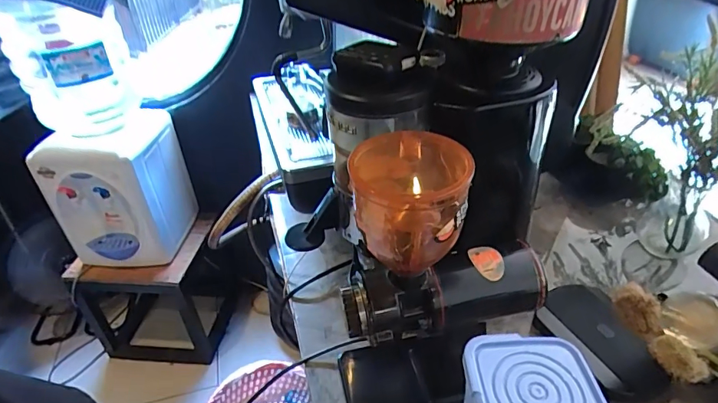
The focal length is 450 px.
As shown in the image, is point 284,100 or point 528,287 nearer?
point 528,287

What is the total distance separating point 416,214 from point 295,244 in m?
0.277

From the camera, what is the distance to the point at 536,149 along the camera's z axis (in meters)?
0.566

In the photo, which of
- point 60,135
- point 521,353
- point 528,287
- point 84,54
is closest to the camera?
point 521,353

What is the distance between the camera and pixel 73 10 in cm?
97.3

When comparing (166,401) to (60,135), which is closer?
(60,135)

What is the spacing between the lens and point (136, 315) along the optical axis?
171.4cm

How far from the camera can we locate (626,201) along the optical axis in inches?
37.16

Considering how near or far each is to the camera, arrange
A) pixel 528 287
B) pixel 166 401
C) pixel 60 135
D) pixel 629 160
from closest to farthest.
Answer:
1. pixel 528 287
2. pixel 629 160
3. pixel 60 135
4. pixel 166 401

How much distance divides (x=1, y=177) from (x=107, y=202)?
0.568 m

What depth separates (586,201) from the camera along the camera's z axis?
955 mm

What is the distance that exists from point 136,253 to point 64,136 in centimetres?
39.8

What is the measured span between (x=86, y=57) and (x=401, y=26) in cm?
82.2

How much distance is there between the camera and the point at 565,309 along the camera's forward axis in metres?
0.657

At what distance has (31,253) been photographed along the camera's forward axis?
158.4 cm

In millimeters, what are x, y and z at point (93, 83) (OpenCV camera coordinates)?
(-683, -302, 1149)

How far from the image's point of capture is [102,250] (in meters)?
1.391

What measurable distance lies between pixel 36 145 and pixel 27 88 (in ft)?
0.550

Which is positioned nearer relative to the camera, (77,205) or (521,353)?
(521,353)

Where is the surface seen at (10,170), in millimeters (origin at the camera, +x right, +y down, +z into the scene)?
(-1176, -105, 1509)

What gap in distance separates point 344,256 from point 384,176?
35.5 cm

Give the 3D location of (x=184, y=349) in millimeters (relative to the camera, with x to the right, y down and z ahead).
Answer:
(-659, 561, 1690)

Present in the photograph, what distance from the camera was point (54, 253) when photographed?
1.575 metres
